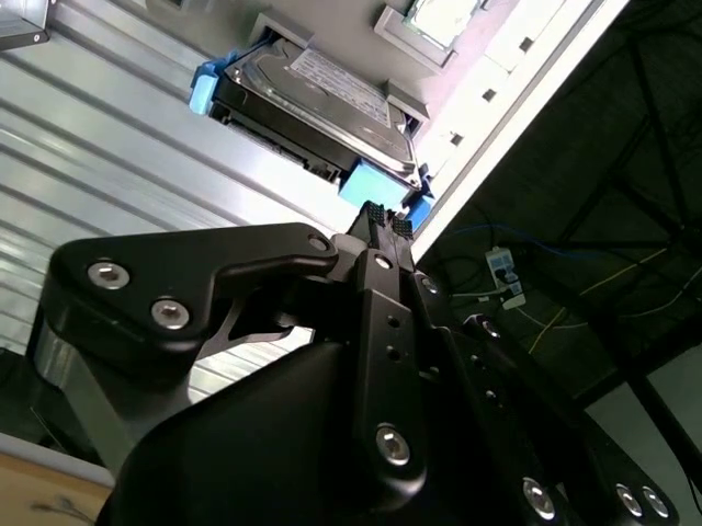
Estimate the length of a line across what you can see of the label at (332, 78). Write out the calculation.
Actual size ≈ 6.1 cm
Opposite edges: (298, 57), (388, 112)
Size in pixels = √((388 - 298)² + (112 - 57)²) = 105 px
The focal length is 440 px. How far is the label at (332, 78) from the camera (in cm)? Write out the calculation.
Distance from the camera = focal length · actual size / size in pixels = 440 · 6.1 / 105 = 25.6 cm
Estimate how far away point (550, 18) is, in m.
0.294
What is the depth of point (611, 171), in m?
1.173
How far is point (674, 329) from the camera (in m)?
1.481
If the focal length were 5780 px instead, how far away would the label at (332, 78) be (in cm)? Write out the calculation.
Distance from the camera = focal length · actual size / size in pixels = 5780 · 6.1 / 105 = 335.8 cm
